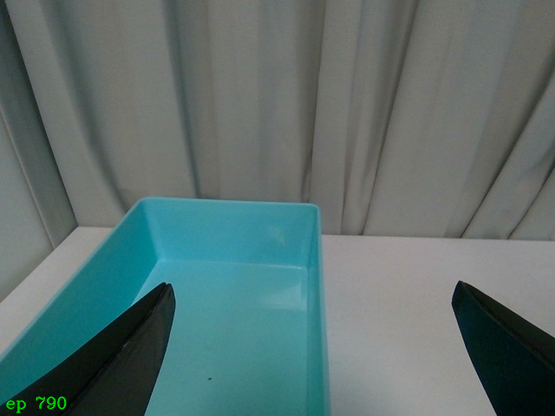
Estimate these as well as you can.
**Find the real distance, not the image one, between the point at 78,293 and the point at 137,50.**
Estimated: 27.8 centimetres.

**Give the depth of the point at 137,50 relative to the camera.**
40.2 centimetres.

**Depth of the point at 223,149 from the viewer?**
47.3 centimetres.

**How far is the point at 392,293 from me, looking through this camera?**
Close to 45.9 centimetres.

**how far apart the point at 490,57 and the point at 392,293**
Approximately 30.9 centimetres.

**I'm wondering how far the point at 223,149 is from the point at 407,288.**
Estimated: 31.4 centimetres.

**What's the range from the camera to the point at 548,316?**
Looks like 43.1 centimetres.

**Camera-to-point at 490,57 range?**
Maybe 39.7 centimetres.

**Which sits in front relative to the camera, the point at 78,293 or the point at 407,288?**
The point at 78,293, by the look of it.

